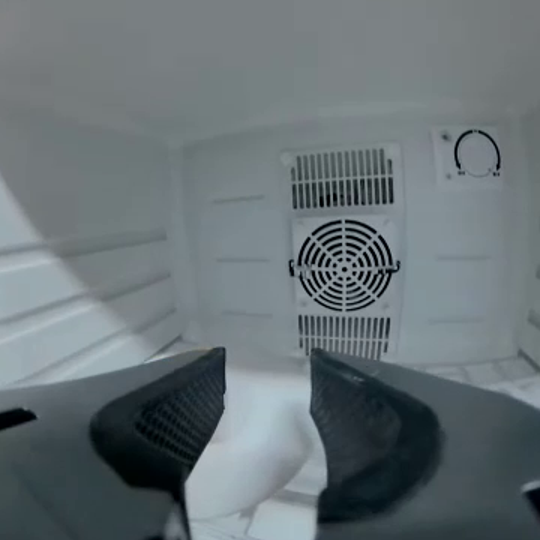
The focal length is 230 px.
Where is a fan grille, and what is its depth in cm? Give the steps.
Position in the image: (345, 260)
Edge pixels: (313, 297), (378, 233)
Size in pixels = √((378 − 313)² + (297 − 233)²) = 91 px
Actual size ≈ 8.0 cm
Depth = focal length × actual size ÷ size in pixels = 230 × 8.0 ÷ 91 = 20.2 cm
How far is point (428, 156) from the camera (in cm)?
15.9
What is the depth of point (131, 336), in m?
0.175
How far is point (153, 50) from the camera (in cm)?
9.0
